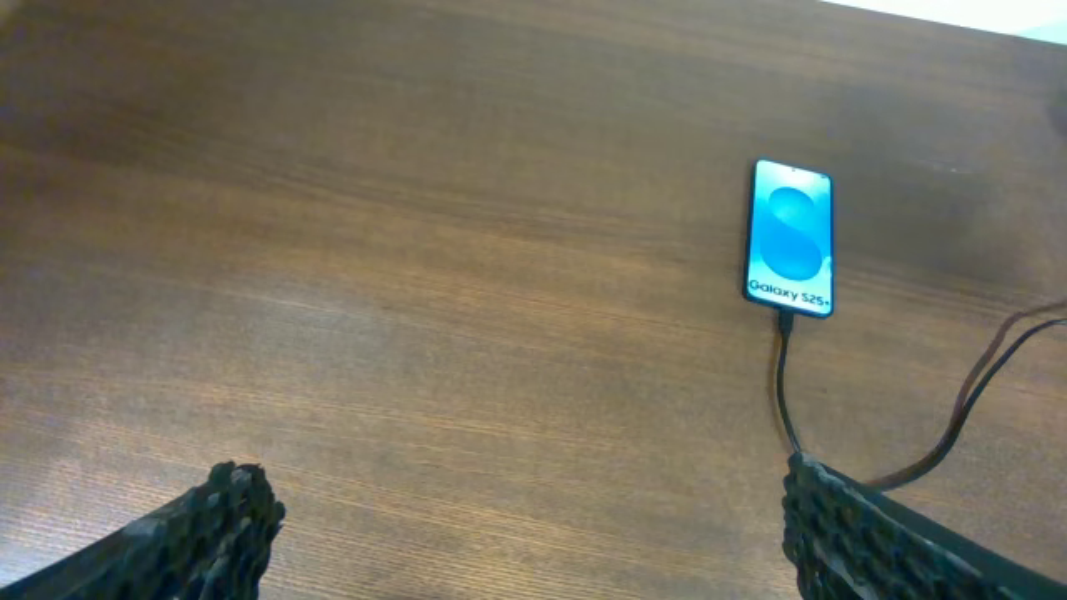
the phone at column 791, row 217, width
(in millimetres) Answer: 76 millimetres
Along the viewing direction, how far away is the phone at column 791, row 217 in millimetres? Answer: 489 millimetres
